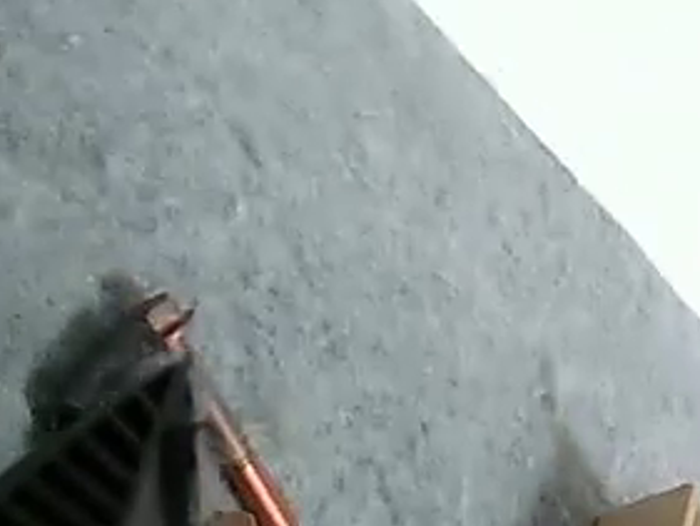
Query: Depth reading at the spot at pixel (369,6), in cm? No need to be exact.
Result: About 48 centimetres
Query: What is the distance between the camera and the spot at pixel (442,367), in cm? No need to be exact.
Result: About 41 centimetres
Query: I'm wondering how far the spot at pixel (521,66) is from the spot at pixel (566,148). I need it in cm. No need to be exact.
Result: About 6 centimetres
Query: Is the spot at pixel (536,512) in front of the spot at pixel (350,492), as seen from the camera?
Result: No
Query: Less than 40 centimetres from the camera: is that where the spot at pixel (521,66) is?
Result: No
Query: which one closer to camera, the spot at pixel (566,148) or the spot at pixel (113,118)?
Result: The spot at pixel (113,118)
